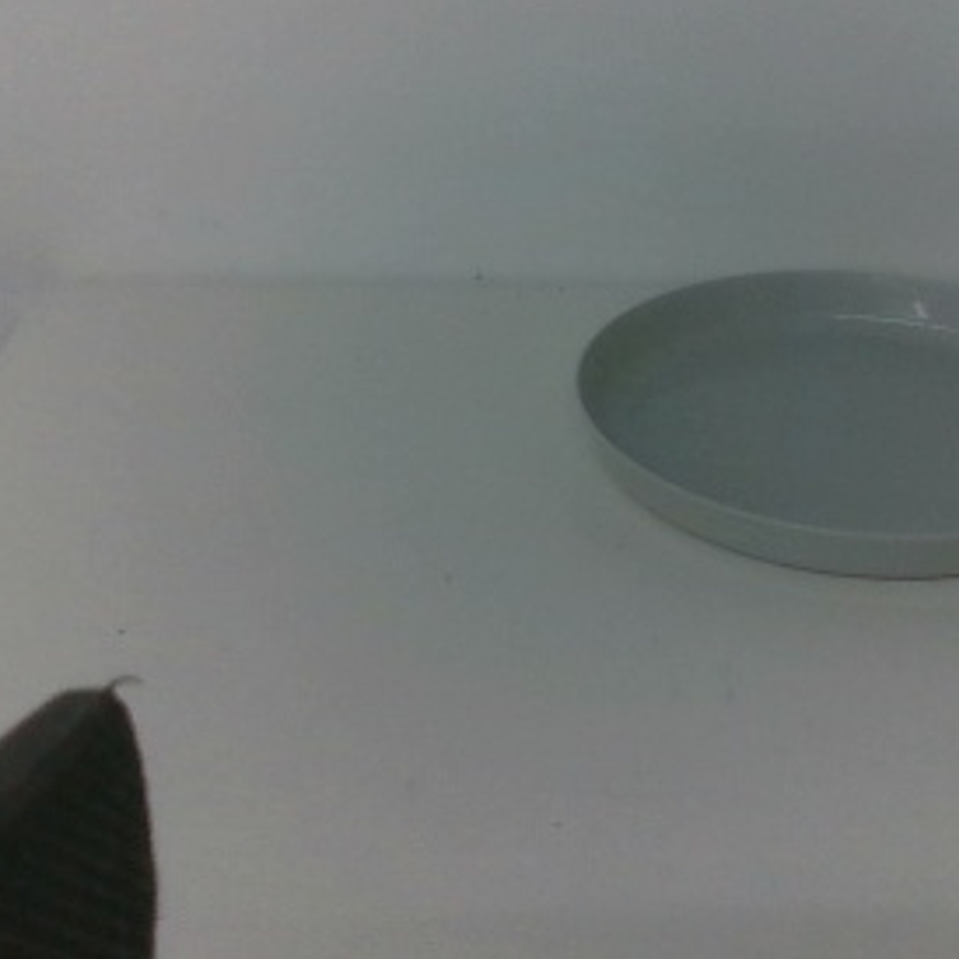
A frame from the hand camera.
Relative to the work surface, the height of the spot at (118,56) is 4 inches.
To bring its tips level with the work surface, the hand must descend 7 inches.
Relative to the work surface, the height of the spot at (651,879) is 0 inches.
